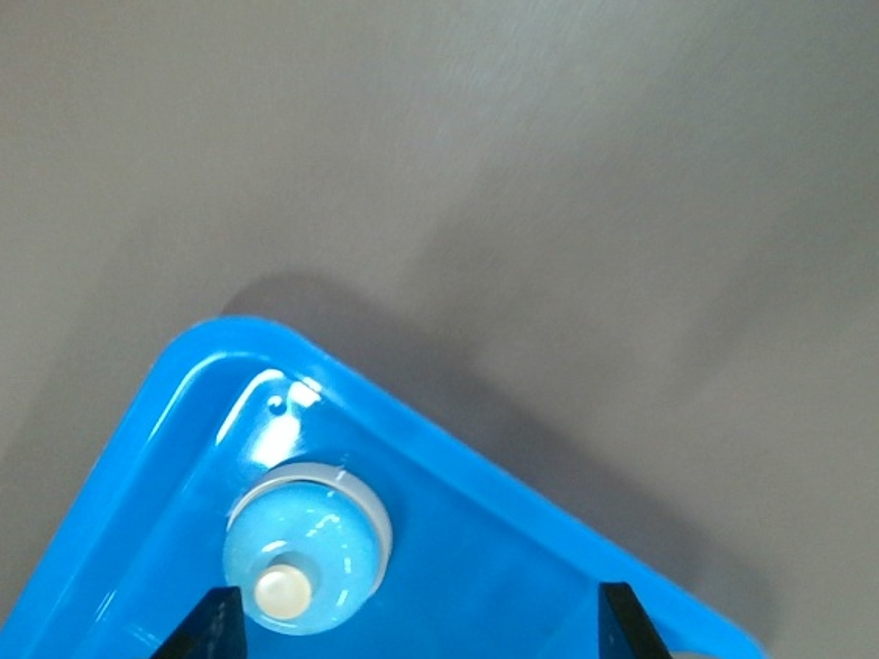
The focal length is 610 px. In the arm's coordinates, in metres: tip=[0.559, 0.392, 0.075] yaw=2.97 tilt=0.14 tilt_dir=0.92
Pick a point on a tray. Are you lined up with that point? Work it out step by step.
Tray: at (473, 469)
Spot straight below the gripper: (444, 478)
Error right in the picture ≈ 0.012 m
Error up in the picture ≈ 0.017 m
Picture right, in the arm's axes = (cos(yaw), sin(yaw)) = (cos(2.97), sin(2.97)) = (-0.985, 0.171)
Picture up, in the arm's axes = (-sin(yaw), cos(yaw)) = (-0.171, -0.985)
Move = error right × picture right + error up × picture up = 0.012 × (-0.985, 0.171) + 0.017 × (-0.171, -0.985) = (-0.015, -0.015) m
Target = tip + move = (0.559, 0.392) + (-0.015, -0.015) = (0.544, 0.377) m
Distance to move = √((-0.015)² + (-0.015)²) = 0.021 m
Lined up (within 0.02 m)? 0.021 ≥ 0.02, so no
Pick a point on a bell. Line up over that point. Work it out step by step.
Bell: at (304, 552)
Spot straight below the gripper: (444, 478)
Error right in the picture ≈ -0.046 m
Error up in the picture ≈ -0.013 m
Picture right, in the arm's axes = (cos(yaw), sin(yaw)) = (cos(2.97), sin(2.97)) = (-0.985, 0.171)
Picture up, in the arm's axes = (-sin(yaw), cos(yaw)) = (-0.171, -0.985)
Move = error right × picture right + error up × picture up = -0.046 × (-0.985, 0.171) + (-0.013) × (-0.171, -0.985) = (0.048, 0.005) m
Target = tip + move = (0.559, 0.392) + (0.048, 0.005) = (0.607, 0.397) m
Distance to move = √(0.048² + 0.005²) = 0.048 m
Lined up to begin with (within 0.02 m)? 0.048 ≥ 0.02, so no
